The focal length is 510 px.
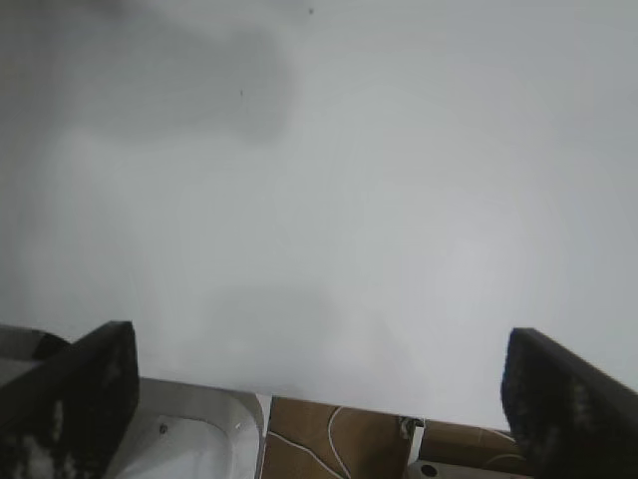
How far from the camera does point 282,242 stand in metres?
0.323

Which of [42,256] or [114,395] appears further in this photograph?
[42,256]

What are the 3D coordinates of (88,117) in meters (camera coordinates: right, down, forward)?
(-0.141, -0.067, 0.310)

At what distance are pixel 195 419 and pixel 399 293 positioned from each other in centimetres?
27.6

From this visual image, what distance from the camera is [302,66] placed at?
30.6 centimetres

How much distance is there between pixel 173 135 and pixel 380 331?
17.9cm

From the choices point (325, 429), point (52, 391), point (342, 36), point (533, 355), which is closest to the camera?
point (52, 391)

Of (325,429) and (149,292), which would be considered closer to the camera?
(149,292)

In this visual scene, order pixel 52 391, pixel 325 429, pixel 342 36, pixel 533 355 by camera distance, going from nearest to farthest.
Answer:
pixel 52 391, pixel 533 355, pixel 342 36, pixel 325 429

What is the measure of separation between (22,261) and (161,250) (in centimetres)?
8.7

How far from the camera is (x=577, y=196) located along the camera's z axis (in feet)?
1.045

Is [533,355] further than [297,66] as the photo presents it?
No

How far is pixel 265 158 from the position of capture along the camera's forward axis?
1.032 ft

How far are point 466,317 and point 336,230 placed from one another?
10.1 centimetres

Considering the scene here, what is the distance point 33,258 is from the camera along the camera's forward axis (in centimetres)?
32.3

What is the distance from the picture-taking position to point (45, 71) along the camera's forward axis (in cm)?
30.5

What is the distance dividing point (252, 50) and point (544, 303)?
0.240 meters

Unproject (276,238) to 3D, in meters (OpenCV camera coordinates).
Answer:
(-0.029, 0.006, 0.323)

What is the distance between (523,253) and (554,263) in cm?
2.0

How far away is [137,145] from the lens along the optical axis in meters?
0.313

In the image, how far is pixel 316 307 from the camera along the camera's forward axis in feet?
1.081

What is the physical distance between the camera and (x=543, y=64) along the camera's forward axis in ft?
1.007

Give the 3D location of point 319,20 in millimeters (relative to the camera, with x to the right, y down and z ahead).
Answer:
(-2, -122, 301)
